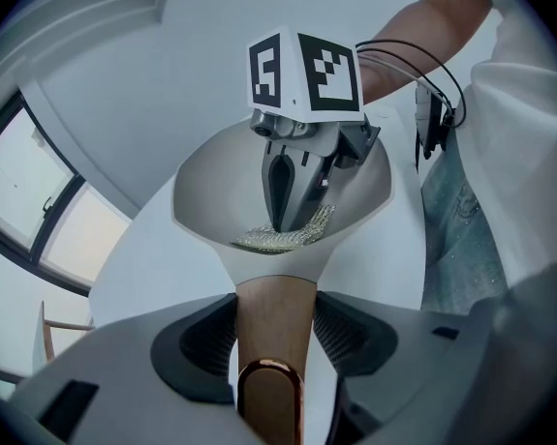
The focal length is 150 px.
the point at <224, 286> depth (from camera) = 18.8 cm.
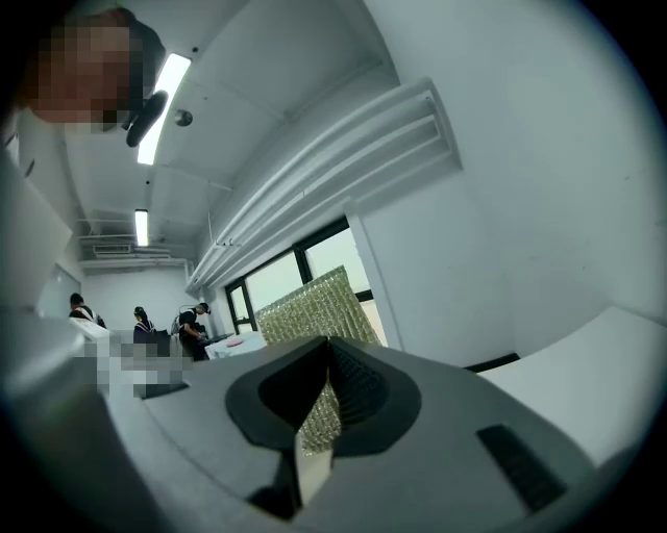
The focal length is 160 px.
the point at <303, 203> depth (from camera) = 158.0 cm.
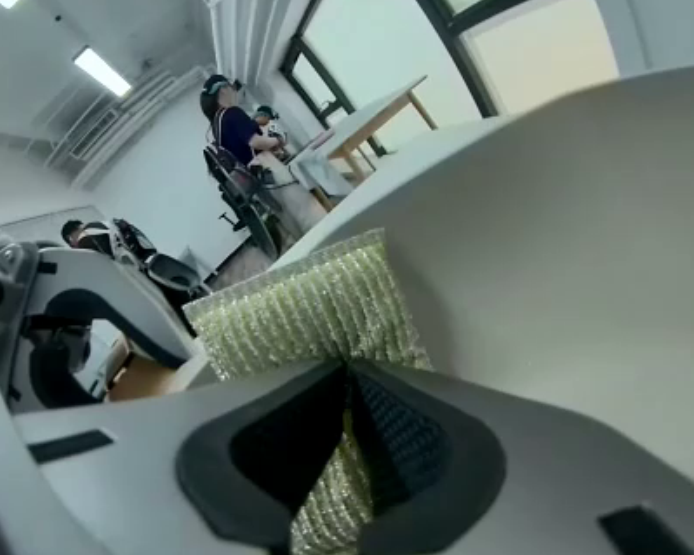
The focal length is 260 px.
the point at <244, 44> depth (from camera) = 194.1 cm.
